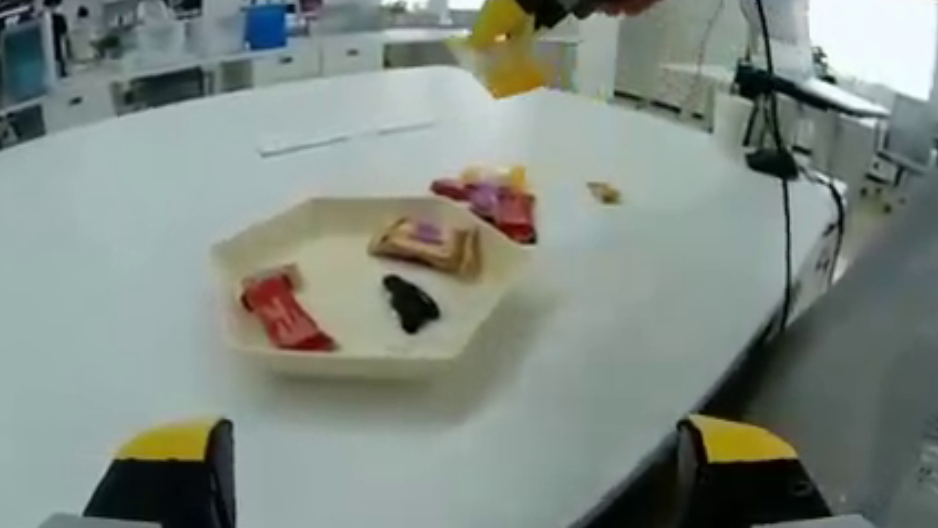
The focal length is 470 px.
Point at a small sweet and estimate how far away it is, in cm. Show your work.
Position in the image: (449, 249)
Endpoints: (380, 231), (481, 257)
Size in pixels = √((481 - 380)² + (257 - 231)²) = 104 px
True size ≈ 8.0 cm
Distance = focal length × true size / size in pixels = 470 × 8.0 / 104 = 36.2 cm
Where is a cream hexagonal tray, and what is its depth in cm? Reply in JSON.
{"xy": [320, 236], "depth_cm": 37.3}
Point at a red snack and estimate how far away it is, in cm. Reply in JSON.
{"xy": [267, 298], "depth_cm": 27.4}
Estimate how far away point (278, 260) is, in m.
0.337
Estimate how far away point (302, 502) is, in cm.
17.0
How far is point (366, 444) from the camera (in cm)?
20.4
